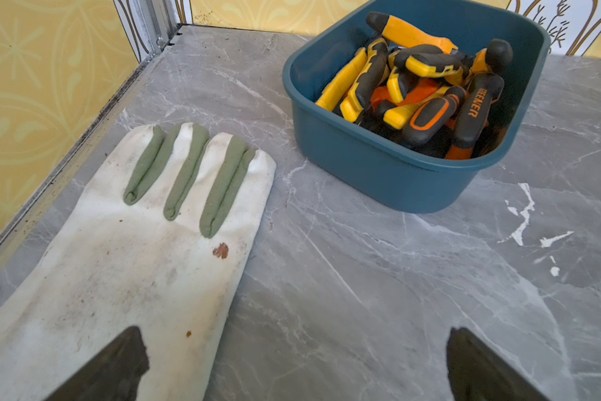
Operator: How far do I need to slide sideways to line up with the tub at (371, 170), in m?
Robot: Right: 0.055 m
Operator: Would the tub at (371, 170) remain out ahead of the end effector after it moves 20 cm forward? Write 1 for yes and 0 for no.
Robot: 0
